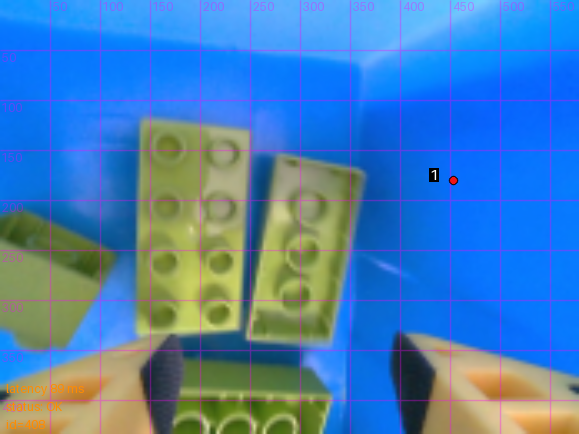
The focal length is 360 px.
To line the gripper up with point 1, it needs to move five centimetres to the right.
